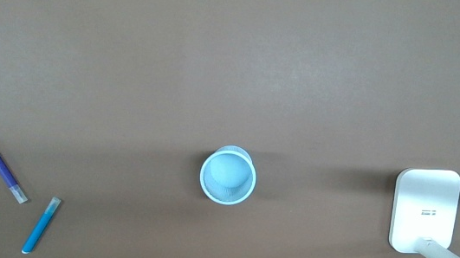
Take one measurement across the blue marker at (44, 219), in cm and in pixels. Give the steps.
Physical size ≈ 12.9 cm
Endpoints: (25, 253), (57, 198)
Size in pixels = √((57 - 25)² + (253 - 198)²) = 64 px
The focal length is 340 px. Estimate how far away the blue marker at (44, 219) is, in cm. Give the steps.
Distance = focal length · physical size / size in pixels = 340 · 12.9 / 64 = 68.5 cm
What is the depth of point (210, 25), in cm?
57.9
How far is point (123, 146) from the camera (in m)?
0.62
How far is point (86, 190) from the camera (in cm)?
64.3
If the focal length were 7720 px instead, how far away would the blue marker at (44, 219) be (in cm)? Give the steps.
Distance = focal length · physical size / size in pixels = 7720 · 12.9 / 64 = 1556.1 cm
